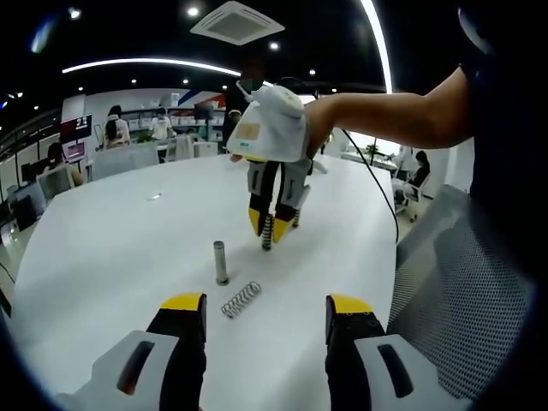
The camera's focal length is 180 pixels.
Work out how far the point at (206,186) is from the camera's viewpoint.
It's about 56.0 centimeters away.
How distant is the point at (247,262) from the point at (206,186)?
39.0 centimeters
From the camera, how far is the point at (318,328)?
I'd say 15.4 centimeters.
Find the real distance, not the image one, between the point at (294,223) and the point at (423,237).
About 25.9 centimeters.
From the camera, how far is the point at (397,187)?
236.4 centimeters, roughly.
